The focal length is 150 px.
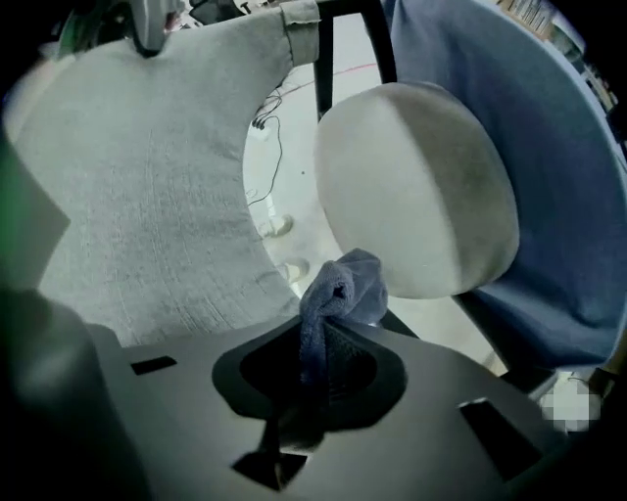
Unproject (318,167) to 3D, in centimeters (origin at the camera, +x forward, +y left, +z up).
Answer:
(27.3, -1.0, 15.8)

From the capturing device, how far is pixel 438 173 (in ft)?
0.609

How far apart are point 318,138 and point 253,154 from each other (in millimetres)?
858

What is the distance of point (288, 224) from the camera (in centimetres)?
76.5

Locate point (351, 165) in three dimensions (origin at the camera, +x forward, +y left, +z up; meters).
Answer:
(0.239, -0.066, 0.144)

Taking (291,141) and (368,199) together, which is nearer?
(368,199)

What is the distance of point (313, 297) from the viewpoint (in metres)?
0.100

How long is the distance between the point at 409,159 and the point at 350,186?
0.365 ft

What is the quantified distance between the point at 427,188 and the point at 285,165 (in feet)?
2.603

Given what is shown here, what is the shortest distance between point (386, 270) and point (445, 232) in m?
0.113

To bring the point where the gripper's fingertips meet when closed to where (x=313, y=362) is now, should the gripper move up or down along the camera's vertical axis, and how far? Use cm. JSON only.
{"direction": "down", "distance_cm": 3.3}

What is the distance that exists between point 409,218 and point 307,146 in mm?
777

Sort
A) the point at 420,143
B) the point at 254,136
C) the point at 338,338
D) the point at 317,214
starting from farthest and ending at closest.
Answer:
the point at 254,136 → the point at 317,214 → the point at 420,143 → the point at 338,338

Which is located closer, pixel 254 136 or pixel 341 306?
pixel 341 306

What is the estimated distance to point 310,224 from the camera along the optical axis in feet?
2.468

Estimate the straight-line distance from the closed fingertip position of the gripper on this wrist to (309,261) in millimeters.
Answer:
652

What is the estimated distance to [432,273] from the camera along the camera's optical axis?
0.635 ft

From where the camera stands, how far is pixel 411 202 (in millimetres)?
205

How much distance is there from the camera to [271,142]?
0.831m

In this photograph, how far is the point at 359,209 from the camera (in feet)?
0.791

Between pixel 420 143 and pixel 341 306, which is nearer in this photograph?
pixel 341 306

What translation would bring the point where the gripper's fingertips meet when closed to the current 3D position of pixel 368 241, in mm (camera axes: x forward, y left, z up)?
(130, -98, 63)

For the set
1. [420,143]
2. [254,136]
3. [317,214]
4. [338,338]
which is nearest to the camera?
[338,338]

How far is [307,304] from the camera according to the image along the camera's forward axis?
0.099m

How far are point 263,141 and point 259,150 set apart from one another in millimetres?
70

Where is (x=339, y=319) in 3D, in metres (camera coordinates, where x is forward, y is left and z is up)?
(0.099, -0.018, -0.052)

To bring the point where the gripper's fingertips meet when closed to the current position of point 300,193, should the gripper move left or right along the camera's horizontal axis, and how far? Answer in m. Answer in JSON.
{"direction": "left", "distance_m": 0.067}
